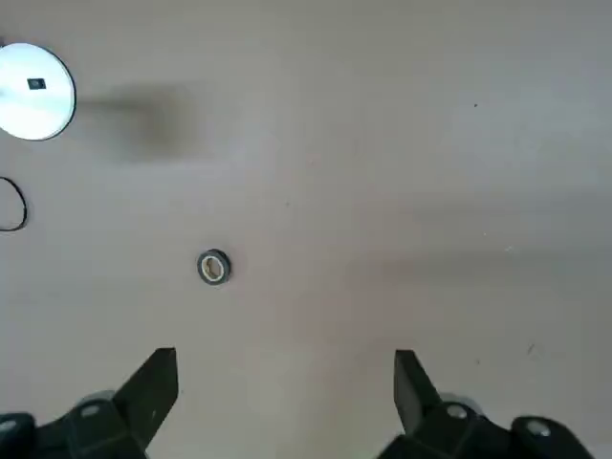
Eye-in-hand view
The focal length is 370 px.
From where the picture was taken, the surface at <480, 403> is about 61.8 cm away.
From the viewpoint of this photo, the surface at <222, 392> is 63.6 cm away.
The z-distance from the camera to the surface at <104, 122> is 57.0 cm.
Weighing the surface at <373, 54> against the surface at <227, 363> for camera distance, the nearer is the surface at <373, 54>.
